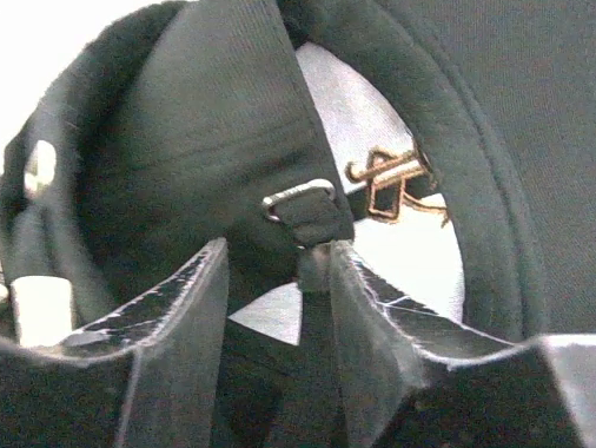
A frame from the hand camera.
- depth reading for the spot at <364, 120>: 19.0 cm
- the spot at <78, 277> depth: 10.6 cm
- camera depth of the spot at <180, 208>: 14.4 cm
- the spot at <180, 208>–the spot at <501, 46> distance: 12.3 cm
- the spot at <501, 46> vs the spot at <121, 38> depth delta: 3.3 cm
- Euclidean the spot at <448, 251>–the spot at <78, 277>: 14.8 cm
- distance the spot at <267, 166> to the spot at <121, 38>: 5.5 cm
